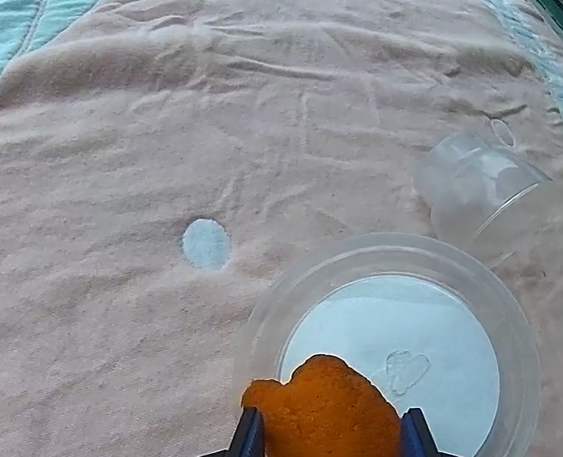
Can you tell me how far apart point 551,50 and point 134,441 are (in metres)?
0.564

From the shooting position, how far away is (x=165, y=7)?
0.739 ft

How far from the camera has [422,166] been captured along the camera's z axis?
0.226 meters

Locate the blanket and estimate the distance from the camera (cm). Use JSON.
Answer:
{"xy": [109, 175], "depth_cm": 16.7}

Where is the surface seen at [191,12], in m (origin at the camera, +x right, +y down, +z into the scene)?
(-0.052, -0.123, 0.231)

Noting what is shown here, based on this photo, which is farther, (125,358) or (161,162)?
(161,162)

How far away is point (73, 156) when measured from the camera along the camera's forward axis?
16.6cm

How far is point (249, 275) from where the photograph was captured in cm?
16.7

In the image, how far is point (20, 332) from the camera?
0.128 metres

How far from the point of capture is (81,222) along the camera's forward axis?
6.06 inches

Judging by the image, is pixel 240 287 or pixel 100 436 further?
pixel 240 287

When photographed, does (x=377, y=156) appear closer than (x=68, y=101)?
No

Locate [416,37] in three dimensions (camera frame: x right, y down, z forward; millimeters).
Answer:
(95, -146, 306)

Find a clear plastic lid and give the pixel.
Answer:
(514, 337)

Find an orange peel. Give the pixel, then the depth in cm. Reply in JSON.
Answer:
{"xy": [330, 440], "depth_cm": 10.2}

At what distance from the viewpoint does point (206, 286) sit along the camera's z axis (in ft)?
0.521

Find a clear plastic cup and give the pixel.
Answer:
[477,183]

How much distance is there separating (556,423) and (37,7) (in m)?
0.350

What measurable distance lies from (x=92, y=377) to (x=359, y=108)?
0.185 metres

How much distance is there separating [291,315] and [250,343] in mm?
17

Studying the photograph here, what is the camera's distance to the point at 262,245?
0.575 feet
